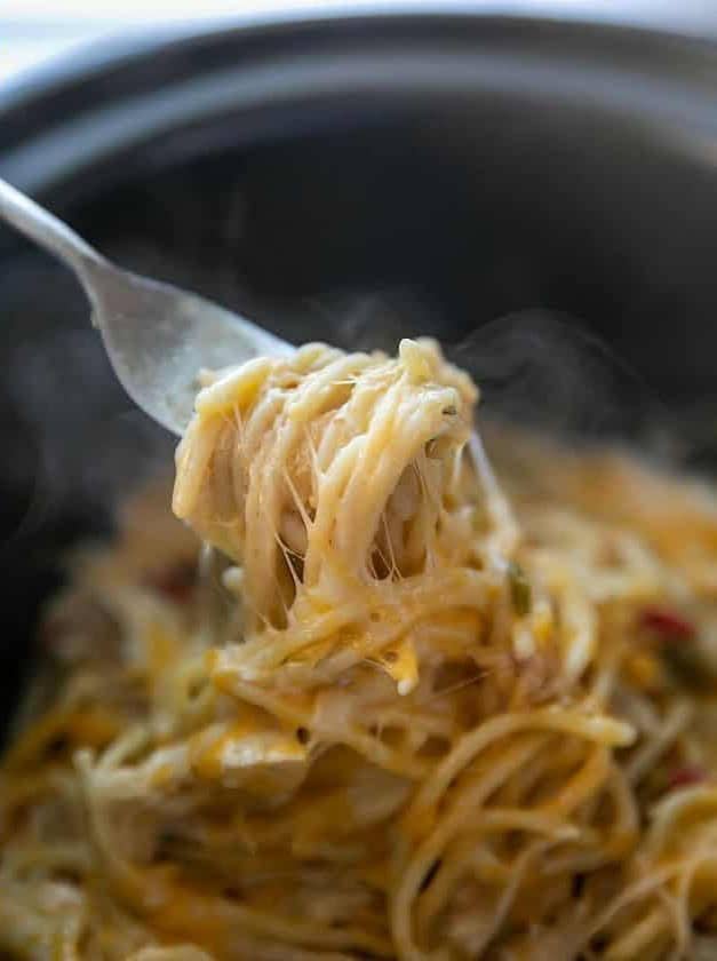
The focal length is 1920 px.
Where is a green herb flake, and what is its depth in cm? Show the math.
Position in the image: (519, 589)
Edges: (514, 561), (524, 616)
Apparent size = sqrt((524 - 514)**2 + (616 - 561)**2) = 56 px
Actual size ~ 1.0 cm
Distance = focal length * actual size / apparent size = 1920 * 1.0 / 56 = 34.3 cm
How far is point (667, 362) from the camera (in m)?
0.421
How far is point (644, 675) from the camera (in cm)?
37.6
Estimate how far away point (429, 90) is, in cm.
40.5
